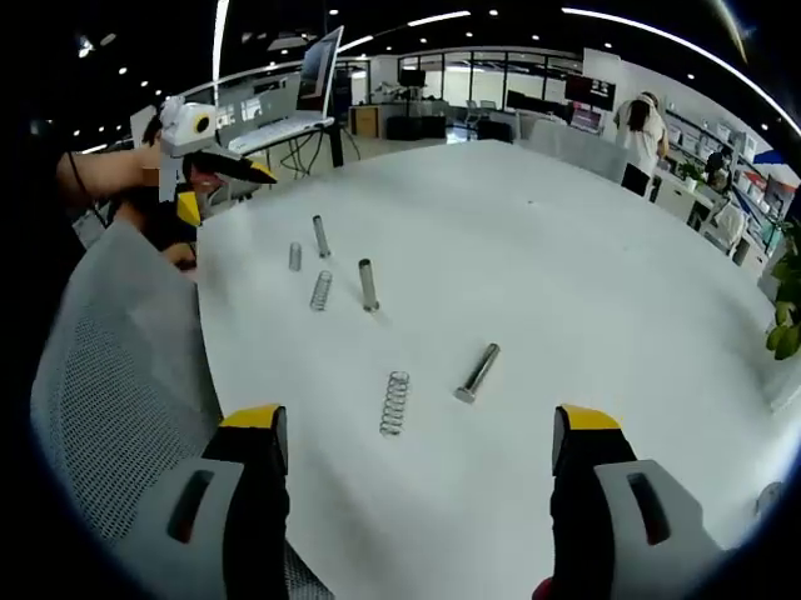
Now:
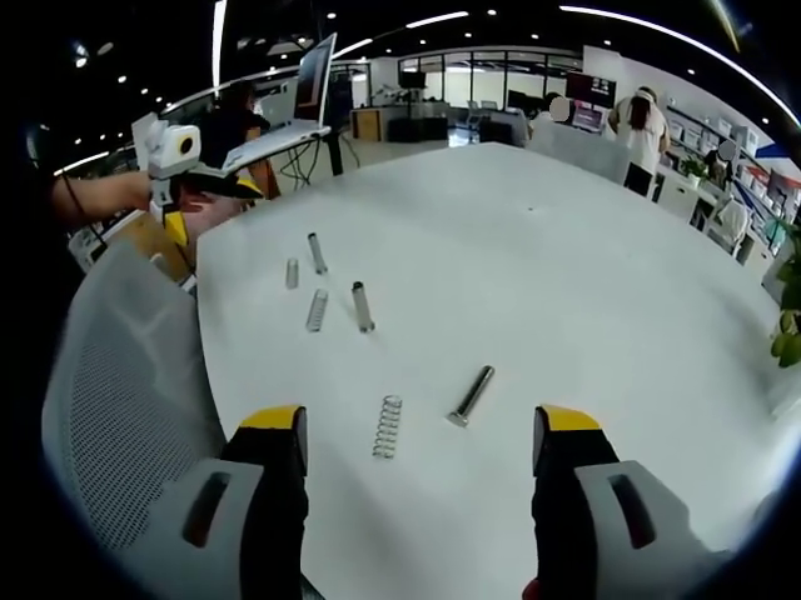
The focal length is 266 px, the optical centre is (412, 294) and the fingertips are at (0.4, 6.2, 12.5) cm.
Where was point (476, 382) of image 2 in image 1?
[482, 359]
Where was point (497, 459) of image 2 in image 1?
[504, 437]
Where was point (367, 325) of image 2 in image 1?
[371, 305]
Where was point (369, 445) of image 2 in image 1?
[376, 421]
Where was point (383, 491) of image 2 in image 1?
[391, 468]
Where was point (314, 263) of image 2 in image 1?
[318, 246]
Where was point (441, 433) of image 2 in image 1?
[448, 408]
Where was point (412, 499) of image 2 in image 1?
[421, 473]
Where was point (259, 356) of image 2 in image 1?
[263, 335]
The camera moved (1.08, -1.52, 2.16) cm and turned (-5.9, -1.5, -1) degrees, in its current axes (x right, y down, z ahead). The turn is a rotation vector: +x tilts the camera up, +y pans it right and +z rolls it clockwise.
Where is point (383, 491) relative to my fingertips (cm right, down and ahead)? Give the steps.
Same point in image 1: (391, 468)
Lens distortion: too large to triangulate
Depth ≈ 15.2 cm
Right of the camera ≈ -2.1 cm
Down from the camera ≈ 14.3 cm
Offset = (right, down, depth) - fingertips = (-2.1, 14.3, 15.2) - (0.4, 6.2, 12.5) = (-2.5, 8.1, 2.7) cm
Between the fingers? no
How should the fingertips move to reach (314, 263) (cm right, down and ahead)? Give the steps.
Same point in image 1: (318, 246)
Lens distortion: too large to triangulate
Depth ≈ 33.0 cm
Right of the camera ≈ -12.8 cm
Down from the camera ≈ -4.1 cm
Offset = (right, down, depth) - fingertips = (-12.8, -4.1, 33.0) - (0.4, 6.2, 12.5) = (-13.2, -10.3, 20.5) cm
Between the fingers? no
